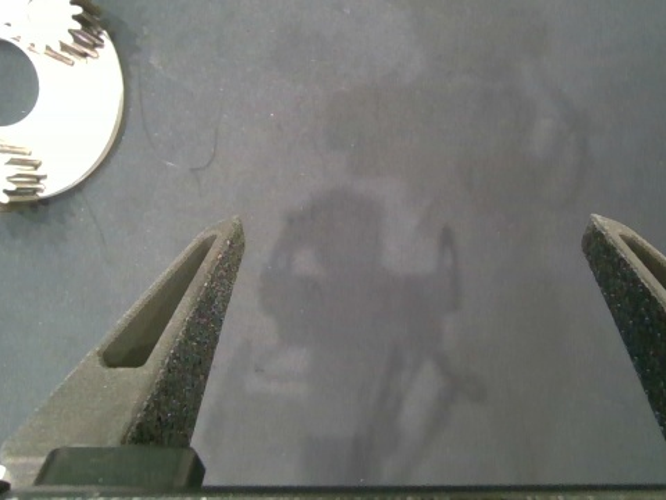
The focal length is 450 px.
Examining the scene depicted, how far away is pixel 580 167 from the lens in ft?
0.932

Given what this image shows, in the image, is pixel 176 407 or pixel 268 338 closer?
pixel 176 407

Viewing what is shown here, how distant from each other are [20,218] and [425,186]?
0.832ft

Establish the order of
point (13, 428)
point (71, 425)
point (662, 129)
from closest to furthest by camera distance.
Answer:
point (71, 425) → point (662, 129) → point (13, 428)

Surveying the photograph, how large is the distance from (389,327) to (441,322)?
3.6 centimetres

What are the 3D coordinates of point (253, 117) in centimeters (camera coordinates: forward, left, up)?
(28.5, 4.9, 8.2)

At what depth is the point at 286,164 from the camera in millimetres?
288

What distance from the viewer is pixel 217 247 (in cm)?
11.2

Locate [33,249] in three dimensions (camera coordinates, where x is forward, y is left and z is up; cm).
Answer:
(29.7, 18.6, 0.0)

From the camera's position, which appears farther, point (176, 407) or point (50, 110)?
point (50, 110)

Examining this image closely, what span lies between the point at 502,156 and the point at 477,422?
0.184m

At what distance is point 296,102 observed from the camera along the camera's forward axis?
11.15 inches

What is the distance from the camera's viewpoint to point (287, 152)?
0.942ft

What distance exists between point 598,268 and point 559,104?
0.210 m

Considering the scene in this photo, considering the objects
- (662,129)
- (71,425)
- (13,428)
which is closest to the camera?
(71,425)

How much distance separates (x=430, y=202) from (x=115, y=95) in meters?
0.204

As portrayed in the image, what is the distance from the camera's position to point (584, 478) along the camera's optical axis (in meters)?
0.310

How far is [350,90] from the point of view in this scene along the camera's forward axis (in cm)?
28.2

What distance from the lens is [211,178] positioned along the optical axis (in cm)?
29.0

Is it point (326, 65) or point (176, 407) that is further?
point (326, 65)

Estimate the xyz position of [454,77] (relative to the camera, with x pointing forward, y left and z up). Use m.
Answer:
(0.279, -0.077, 0.110)

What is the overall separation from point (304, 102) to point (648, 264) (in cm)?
22.7

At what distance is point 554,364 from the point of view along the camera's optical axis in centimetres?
30.0
